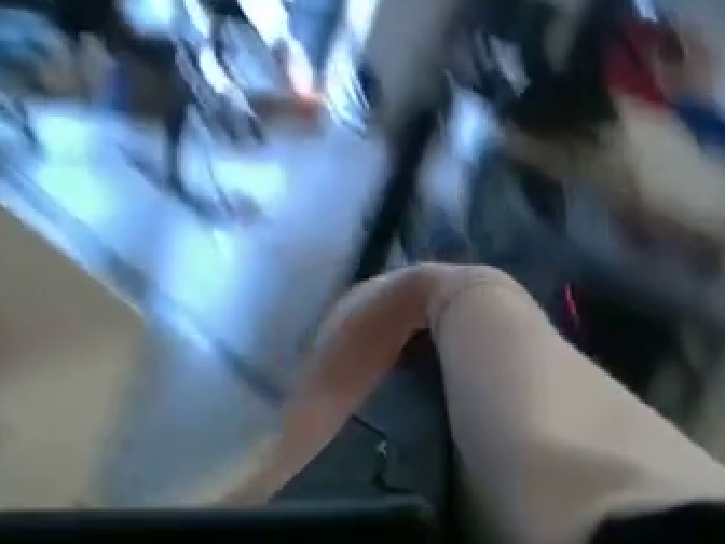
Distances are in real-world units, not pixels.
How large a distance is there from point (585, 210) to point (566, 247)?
0.187 meters

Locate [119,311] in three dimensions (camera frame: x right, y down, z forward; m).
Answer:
(-0.166, 0.027, 0.491)

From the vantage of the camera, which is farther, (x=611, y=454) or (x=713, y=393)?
(x=713, y=393)

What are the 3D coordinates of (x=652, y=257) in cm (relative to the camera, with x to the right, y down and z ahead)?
(128.5, -6.2, 302.0)

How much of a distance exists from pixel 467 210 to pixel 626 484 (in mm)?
3347

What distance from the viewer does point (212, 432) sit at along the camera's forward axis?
2080 millimetres

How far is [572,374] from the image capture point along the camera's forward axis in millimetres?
86

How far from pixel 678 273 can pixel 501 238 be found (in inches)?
31.48

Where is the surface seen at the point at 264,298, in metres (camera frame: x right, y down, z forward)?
(-0.388, 0.105, 2.833)

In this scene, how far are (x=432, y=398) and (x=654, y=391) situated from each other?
3.136 metres

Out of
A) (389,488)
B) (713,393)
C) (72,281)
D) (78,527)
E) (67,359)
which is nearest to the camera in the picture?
(78,527)

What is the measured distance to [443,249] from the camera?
3.428 m

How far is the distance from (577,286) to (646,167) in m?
0.626

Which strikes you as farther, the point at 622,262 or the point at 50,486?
the point at 622,262

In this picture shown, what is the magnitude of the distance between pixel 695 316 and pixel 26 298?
9.685 ft

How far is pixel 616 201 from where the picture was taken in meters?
3.035

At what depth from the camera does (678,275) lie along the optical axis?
9.901 feet

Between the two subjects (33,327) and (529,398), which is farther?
(33,327)

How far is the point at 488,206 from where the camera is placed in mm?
3309

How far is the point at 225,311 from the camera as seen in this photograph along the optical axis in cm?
268.0

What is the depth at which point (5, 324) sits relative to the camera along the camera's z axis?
0.550 metres

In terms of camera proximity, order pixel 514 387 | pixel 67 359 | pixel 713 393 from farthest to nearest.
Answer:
1. pixel 713 393
2. pixel 67 359
3. pixel 514 387

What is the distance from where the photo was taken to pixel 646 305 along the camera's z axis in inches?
110.27
